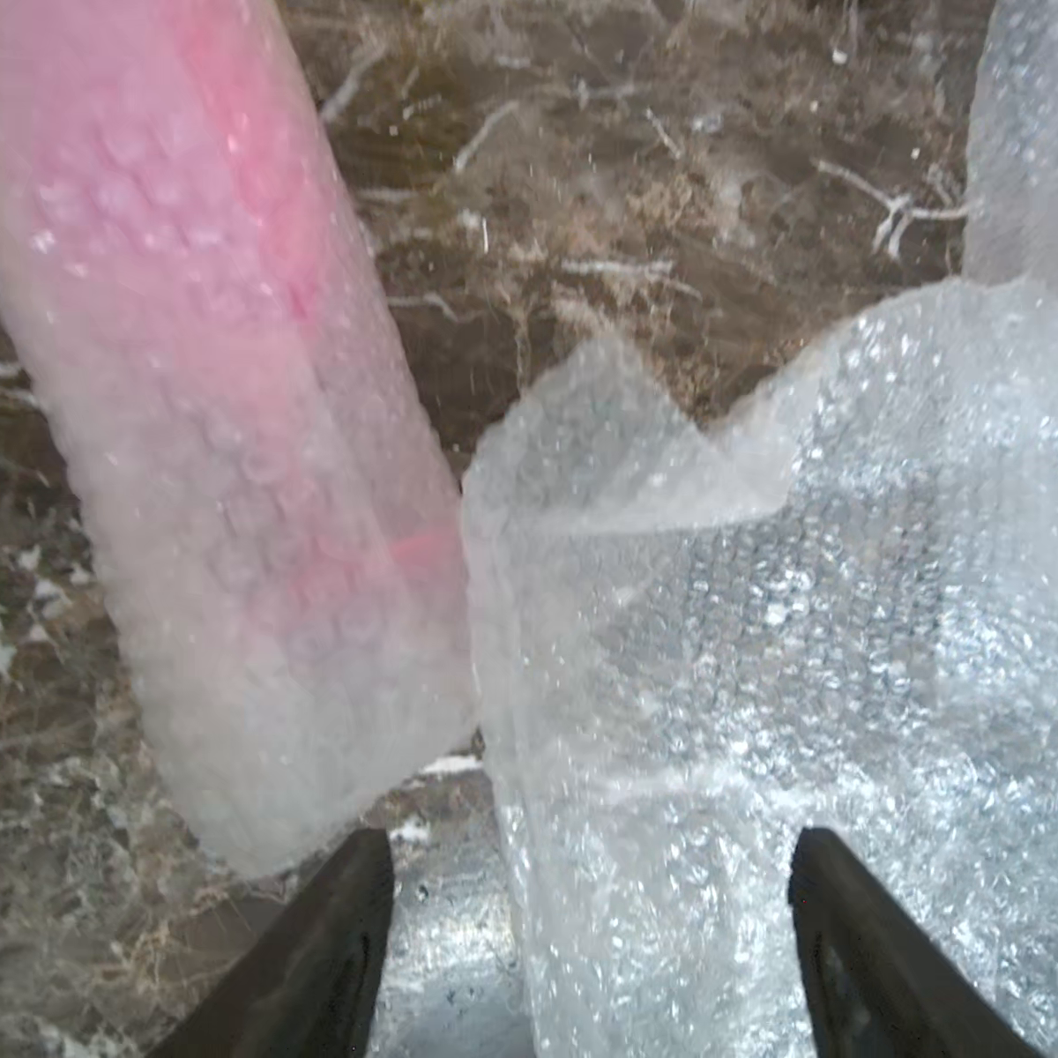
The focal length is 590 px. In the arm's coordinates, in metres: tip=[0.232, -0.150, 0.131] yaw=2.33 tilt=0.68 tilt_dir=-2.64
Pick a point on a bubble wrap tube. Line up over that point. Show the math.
Bubble wrap tube: pixel (211, 412)
Spot straight below the gripper: (521, 742)
Error right in the picture ≈ -0.077 m
Error up in the picture ≈ 0.080 m
Picture right, in the arm's axes = (cos(yaw), sin(yaw)) = (cos(2.33), sin(2.33)) = (-0.688, 0.725)
Picture up, in the arm's axes = (-sin(yaw), cos(yaw)) = (-0.725, -0.688)
Move = error right × picture right + error up × picture up = -0.077 × (-0.688, 0.725) + 0.080 × (-0.725, -0.688) = (-0.005, -0.111) m
New position = tip + move = (0.232, -0.150) + (-0.005, -0.111) = (0.227, -0.261) m
Length of the move = √((-0.005)² + (-0.111)²) = 0.111 m
Already lined up (within 0.02 m)? 0.111 ≥ 0.02, so no
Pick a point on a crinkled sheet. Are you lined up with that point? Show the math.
Crinkled sheet: pixel (942, 597)
Spot straight below the gripper: (521, 742)
Error right in the picture ≈ 0.178 m
Error up in the picture ≈ 0.050 m
Picture right, in the arm's axes = (cos(yaw), sin(yaw)) = (cos(2.33), sin(2.33)) = (-0.688, 0.725)
Picture up, in the arm's axes = (-sin(yaw), cos(yaw)) = (-0.725, -0.688)
Move = error right × picture right + error up × picture up = 0.178 × (-0.688, 0.725) + 0.050 × (-0.725, -0.688) = (-0.159, 0.095) m
New position = tip + move = (0.232, -0.150) + (-0.159, 0.095) = (0.073, -0.055) m
Length of the move = √((-0.159)² + 0.095²) = 0.185 m
Lined up (within 0.02 m)? 0.185 ≥ 0.02, so no
